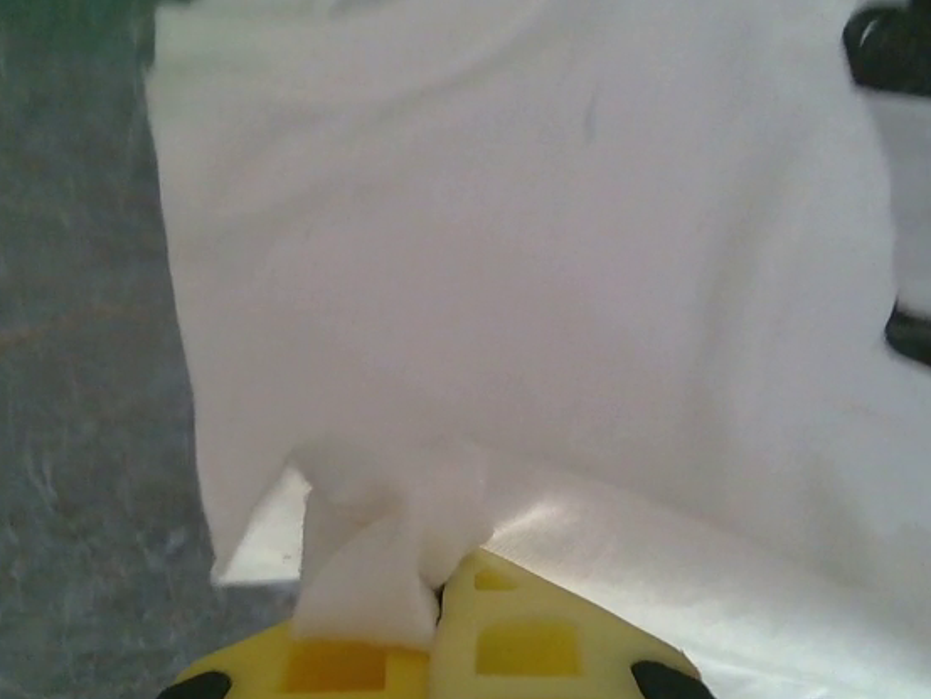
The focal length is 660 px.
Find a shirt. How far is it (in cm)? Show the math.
Pixel: (568, 243)
Edges: (180, 330), (883, 330)
Apparent size = 883 − 180 = 703 px
Physical size ≈ 21.3 cm
Depth = focal length × physical size / apparent size = 660 × 21.3 / 703 = 20.0 cm
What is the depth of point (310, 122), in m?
0.196
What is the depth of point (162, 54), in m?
0.195
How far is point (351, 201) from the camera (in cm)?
19.8
